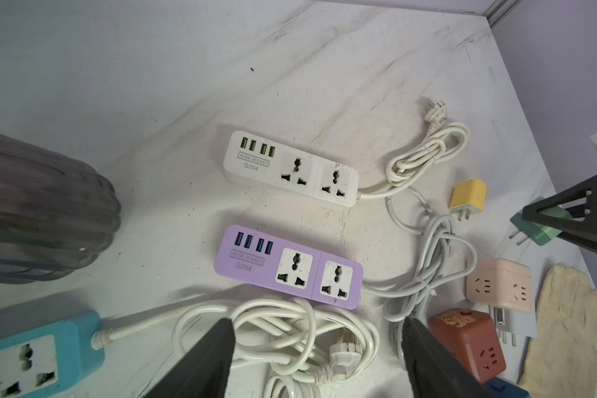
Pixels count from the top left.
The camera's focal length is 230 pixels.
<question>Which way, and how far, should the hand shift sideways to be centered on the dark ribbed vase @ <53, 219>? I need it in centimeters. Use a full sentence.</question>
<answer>For the fingers to line up with the dark ribbed vase @ <53, 219>, the hand should shift 18.4 cm to the left.</answer>
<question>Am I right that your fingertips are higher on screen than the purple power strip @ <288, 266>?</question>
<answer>No.</answer>
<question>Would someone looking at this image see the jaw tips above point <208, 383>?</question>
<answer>Yes.</answer>
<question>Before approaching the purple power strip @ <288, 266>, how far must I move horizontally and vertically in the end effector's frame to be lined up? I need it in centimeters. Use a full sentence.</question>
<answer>Move the gripper 3.6 cm to the left and 7.8 cm down.</answer>
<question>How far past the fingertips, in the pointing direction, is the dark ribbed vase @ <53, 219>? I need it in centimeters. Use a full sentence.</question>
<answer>Measured along the approach axis, the fingertips are short of the dark ribbed vase @ <53, 219> by 7.2 cm.</answer>
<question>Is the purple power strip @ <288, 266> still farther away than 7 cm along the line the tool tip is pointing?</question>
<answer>yes</answer>
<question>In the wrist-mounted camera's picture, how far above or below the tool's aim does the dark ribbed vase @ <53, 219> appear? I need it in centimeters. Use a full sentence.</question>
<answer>In the wrist camera image, the vertical offset of the dark ribbed vase @ <53, 219> from the gripper's pointing line is 0.8 cm up.</answer>
